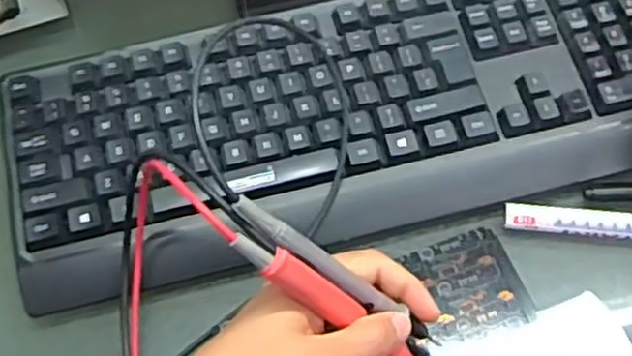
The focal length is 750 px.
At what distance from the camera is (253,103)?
464 mm

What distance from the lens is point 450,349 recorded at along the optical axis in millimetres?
400

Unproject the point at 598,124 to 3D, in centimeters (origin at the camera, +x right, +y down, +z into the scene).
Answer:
(17.5, -3.3, 46.3)

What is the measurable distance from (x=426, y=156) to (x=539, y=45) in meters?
0.109

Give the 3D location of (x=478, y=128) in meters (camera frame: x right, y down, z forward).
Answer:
(0.099, -0.030, 0.455)

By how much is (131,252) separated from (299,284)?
12.9cm

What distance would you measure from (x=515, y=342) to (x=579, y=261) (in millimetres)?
70

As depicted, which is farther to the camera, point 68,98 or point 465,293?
point 68,98

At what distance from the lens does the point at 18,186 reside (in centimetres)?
45.0

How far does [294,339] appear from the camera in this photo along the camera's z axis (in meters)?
0.333

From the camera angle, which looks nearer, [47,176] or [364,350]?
[364,350]

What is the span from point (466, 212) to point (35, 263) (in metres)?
0.255

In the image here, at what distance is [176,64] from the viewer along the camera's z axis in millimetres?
482

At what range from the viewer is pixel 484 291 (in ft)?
1.365

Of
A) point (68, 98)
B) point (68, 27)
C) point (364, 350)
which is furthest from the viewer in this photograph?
point (68, 27)

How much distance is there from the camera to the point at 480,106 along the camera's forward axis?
1.509ft

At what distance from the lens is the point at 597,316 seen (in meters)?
0.411

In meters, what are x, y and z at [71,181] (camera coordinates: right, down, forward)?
(-0.143, 0.003, 0.446)

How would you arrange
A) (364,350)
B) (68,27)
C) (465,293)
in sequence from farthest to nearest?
(68,27) → (465,293) → (364,350)

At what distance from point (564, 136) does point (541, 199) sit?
0.042 meters

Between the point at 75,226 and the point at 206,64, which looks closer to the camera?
the point at 75,226

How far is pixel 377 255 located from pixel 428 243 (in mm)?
78

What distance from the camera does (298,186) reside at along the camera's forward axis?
1.456ft
